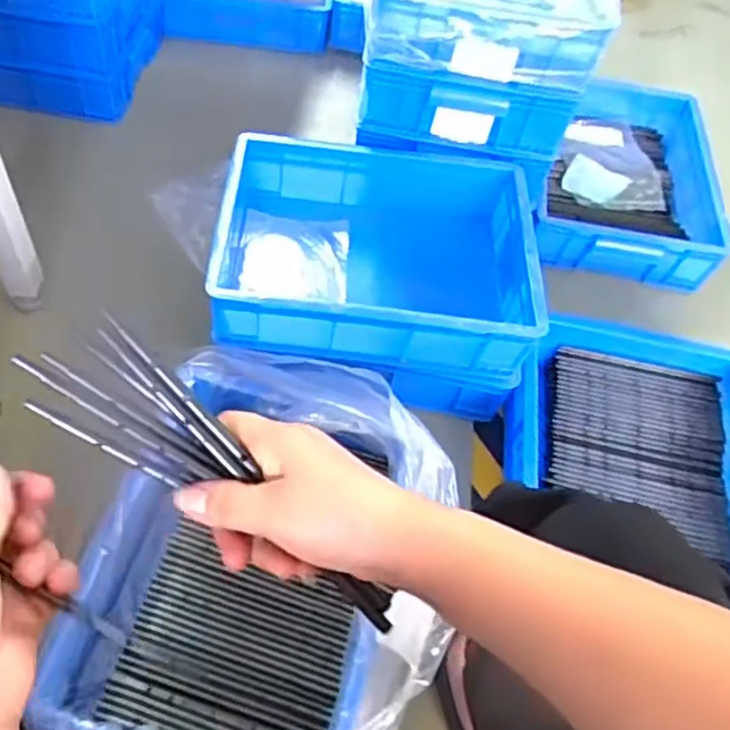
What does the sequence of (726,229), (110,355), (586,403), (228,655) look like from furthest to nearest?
1. (726,229)
2. (586,403)
3. (228,655)
4. (110,355)

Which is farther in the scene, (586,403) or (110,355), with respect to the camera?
(586,403)

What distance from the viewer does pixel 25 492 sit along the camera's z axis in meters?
0.355

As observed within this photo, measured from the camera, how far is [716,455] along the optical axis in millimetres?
1013

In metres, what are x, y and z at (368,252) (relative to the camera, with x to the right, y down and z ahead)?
(0.004, -0.167, 1.032)

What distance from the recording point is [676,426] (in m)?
1.029

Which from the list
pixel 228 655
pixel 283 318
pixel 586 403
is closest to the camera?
pixel 228 655

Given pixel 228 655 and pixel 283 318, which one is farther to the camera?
pixel 283 318

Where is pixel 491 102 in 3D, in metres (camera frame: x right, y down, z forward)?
(0.181, -0.379, 1.008)

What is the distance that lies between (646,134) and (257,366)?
1065 millimetres

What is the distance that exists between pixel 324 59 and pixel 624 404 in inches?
38.08

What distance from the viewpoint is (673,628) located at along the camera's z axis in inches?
13.21

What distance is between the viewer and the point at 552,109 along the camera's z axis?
3.327 feet

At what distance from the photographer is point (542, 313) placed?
0.870m

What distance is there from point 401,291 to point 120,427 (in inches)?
27.35

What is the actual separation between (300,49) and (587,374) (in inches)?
37.43

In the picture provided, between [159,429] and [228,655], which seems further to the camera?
[228,655]

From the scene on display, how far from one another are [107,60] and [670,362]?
1035 millimetres

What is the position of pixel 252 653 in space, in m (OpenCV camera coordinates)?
(-0.122, 0.308, 0.761)

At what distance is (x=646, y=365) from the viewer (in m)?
1.068

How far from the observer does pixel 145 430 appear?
35.9 cm

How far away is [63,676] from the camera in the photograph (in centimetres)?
70.1

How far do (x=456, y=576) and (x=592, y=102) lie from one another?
147.5 cm
